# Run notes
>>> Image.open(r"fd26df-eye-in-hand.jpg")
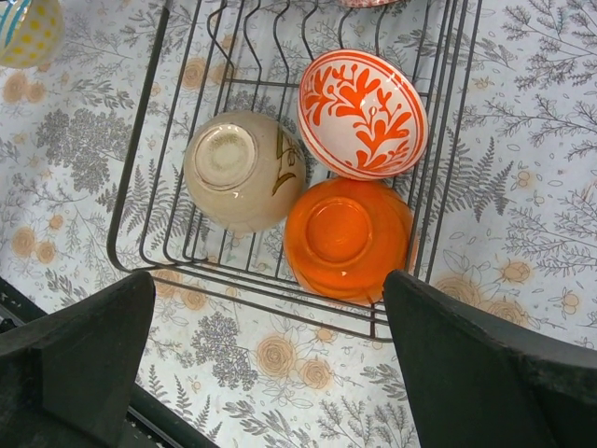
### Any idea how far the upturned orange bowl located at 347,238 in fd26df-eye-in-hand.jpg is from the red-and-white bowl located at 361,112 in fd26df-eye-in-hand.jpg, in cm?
13

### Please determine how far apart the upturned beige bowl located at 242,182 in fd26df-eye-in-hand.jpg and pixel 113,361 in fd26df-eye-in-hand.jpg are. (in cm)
24

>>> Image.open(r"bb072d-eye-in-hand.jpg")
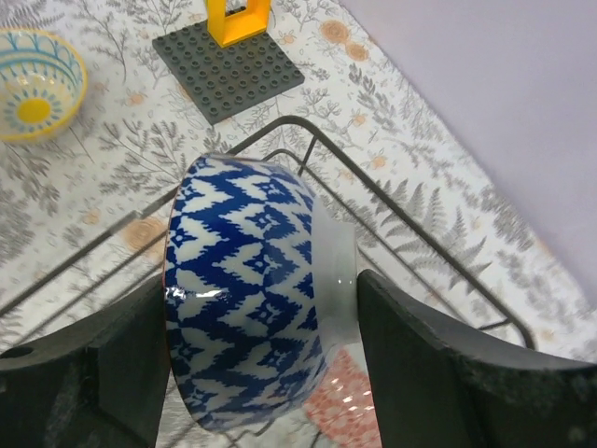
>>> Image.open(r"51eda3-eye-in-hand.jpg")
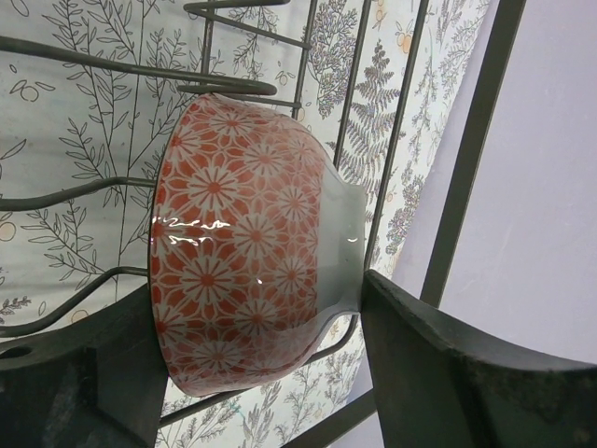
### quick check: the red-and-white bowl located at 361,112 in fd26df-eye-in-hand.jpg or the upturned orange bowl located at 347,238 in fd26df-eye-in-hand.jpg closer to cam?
upturned orange bowl

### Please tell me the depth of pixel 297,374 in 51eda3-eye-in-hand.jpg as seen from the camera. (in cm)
35

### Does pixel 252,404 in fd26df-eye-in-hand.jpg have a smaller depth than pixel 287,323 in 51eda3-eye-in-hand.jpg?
Nope

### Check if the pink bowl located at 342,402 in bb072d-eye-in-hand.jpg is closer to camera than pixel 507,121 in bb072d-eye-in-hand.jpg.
Yep

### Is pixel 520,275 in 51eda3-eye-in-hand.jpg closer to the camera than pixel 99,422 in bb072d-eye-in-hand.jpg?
Nope

